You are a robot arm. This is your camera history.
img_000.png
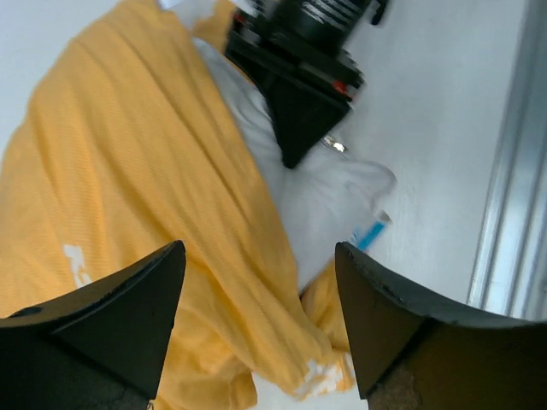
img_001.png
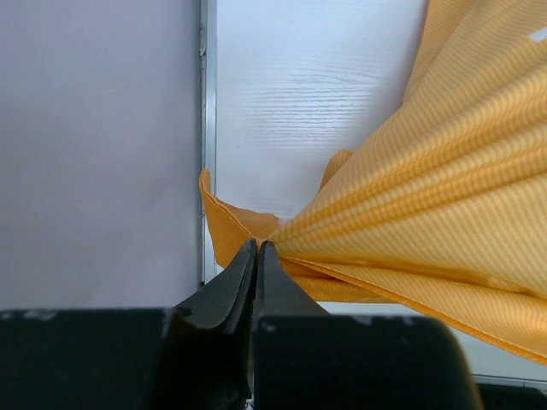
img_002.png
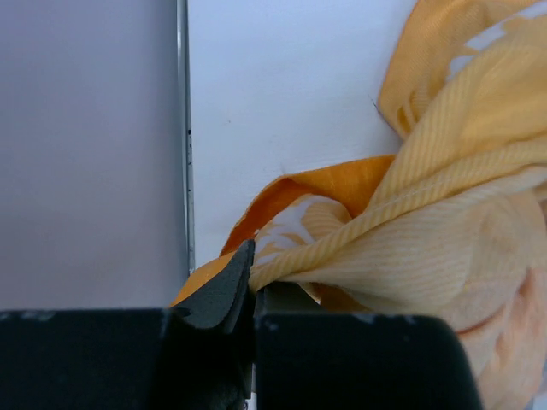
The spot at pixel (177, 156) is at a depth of 0.37m.
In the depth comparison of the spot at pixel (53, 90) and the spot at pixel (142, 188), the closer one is the spot at pixel (53, 90).
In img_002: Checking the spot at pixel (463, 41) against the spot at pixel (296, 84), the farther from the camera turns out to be the spot at pixel (296, 84).
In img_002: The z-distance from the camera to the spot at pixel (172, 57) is 0.38m.
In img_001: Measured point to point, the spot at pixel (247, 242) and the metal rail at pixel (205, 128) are 0.24m apart.
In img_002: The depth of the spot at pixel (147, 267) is 0.35m.
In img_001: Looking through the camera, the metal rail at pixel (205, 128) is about 0.35m away.
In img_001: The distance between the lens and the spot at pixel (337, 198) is 0.15m.
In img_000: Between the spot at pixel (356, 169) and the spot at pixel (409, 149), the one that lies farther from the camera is the spot at pixel (409, 149).
